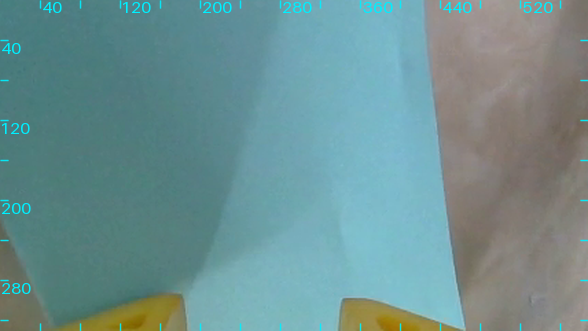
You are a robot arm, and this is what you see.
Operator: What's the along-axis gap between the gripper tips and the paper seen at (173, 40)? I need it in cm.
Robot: I'd say 2.4 cm.
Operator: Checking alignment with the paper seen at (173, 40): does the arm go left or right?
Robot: Looks like left.
